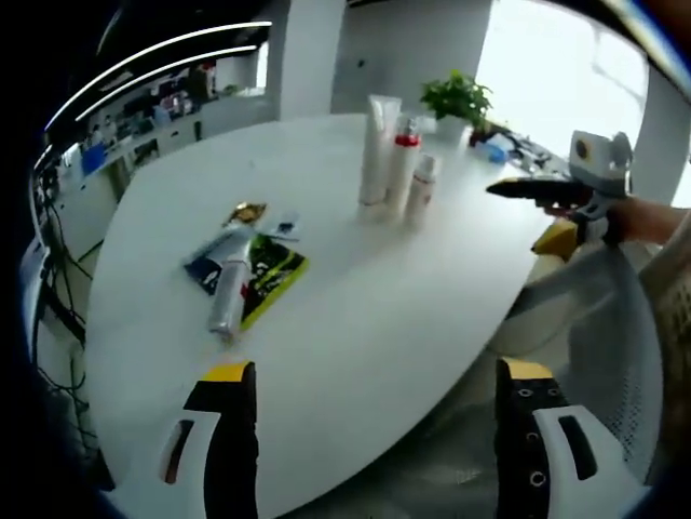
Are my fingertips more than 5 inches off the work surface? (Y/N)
N

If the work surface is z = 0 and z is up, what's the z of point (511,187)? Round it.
It's 5 inches up.

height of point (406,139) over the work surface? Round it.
It's 5 inches up.

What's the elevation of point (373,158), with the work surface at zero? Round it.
It's 4 inches up.

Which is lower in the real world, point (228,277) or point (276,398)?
It's point (276,398).

